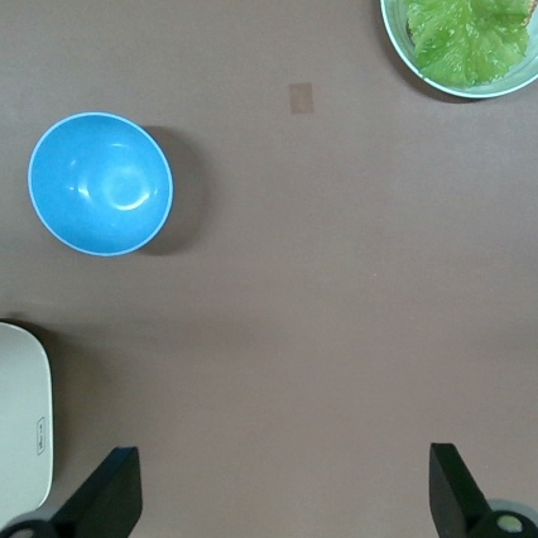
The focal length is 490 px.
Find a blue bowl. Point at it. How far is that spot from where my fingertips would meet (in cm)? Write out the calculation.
Where the fingertips would meet: at (287, 454), depth ≈ 16.4 cm
Blue bowl: at (100, 174), depth ≈ 49.9 cm
Forward = object depth - fingertip depth = 49.9 - 16.4 = 33.5 cm
Right of the fingertips ≈ -21.3 cm
Down from the fingertips ≈ -15.9 cm
Total distance = sqrt(forward^2 + right^2 + down^2) = sqrt(33.5^2 + (-21.3)^2 + (-15.9)^2) = 42.8 cm
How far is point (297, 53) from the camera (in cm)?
49.1
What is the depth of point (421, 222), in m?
0.528
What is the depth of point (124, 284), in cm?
53.1
